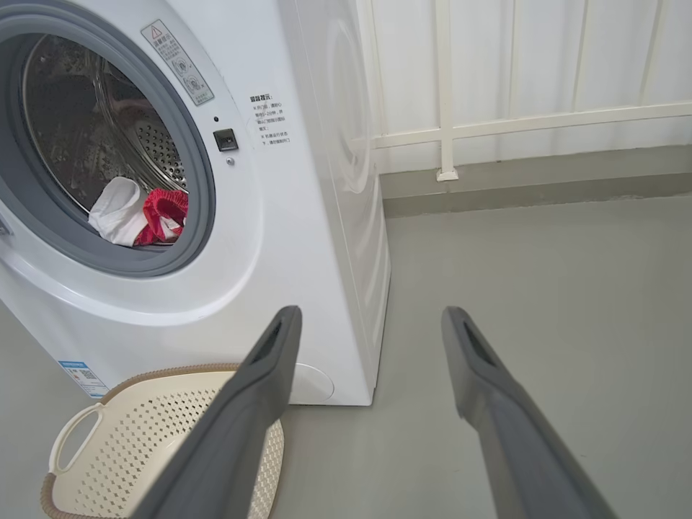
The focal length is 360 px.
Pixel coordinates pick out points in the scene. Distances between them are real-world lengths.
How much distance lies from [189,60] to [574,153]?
1209 mm

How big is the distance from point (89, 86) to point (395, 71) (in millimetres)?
791

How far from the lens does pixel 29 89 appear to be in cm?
47.1

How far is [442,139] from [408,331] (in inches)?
26.39

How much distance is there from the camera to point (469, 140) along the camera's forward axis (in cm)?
118.2

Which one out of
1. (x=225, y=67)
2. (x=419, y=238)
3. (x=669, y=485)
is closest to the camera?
(x=225, y=67)

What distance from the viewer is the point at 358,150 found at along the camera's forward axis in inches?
22.36

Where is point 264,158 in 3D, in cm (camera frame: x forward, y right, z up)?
(36.9, -8.3, 10.4)

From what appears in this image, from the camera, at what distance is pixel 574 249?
83.0 centimetres

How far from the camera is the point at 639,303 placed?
2.149ft

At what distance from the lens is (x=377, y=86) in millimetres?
1087

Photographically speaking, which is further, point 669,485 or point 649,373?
point 649,373

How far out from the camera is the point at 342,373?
1.774 feet

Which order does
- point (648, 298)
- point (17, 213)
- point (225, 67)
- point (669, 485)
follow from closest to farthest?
1. point (225, 67)
2. point (669, 485)
3. point (17, 213)
4. point (648, 298)

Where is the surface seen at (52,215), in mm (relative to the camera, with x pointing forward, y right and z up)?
(517, -424, 63)

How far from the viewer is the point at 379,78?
1.082m

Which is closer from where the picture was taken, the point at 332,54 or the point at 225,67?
the point at 225,67

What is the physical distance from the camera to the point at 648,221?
0.856 metres

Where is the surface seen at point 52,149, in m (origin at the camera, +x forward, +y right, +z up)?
(0.544, -0.447, 0.168)

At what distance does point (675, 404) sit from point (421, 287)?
0.484m

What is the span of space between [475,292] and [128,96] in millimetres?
808

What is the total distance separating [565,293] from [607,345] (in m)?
0.148

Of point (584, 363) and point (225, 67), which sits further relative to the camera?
point (584, 363)
